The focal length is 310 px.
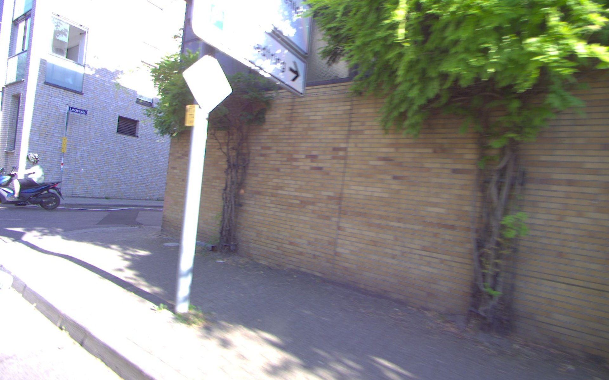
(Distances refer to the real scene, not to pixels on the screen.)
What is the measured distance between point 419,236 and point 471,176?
916 mm

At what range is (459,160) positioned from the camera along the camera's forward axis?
3.77 metres

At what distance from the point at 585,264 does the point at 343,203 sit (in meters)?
2.71

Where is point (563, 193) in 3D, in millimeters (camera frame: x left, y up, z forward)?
(-2648, 47, 3220)

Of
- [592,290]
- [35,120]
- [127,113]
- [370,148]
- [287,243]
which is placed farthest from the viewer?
[127,113]

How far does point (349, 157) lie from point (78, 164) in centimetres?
1374

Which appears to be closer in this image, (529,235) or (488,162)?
(529,235)

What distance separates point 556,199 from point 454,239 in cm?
106

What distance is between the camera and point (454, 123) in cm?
382

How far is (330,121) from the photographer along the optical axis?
473 cm

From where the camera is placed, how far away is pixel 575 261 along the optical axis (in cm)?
312

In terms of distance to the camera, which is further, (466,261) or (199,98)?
(466,261)

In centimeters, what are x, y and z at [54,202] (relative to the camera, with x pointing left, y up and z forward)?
(816, -12, 1015)

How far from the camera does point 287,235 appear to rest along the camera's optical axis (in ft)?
16.7

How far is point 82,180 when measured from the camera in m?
13.7

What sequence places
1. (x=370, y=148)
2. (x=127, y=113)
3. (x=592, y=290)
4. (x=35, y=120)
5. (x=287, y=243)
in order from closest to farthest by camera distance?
(x=592, y=290) → (x=370, y=148) → (x=287, y=243) → (x=35, y=120) → (x=127, y=113)

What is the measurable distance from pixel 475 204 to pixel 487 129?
0.86 m

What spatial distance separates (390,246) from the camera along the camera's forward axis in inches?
164

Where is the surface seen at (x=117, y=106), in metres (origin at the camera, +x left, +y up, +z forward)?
(8.74, 4.14, 14.56)

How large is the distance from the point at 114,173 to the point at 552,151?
1631cm

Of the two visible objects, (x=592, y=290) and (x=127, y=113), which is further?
(x=127, y=113)

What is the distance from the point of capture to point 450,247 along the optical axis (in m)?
3.77

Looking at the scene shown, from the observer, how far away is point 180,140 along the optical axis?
6.57 meters
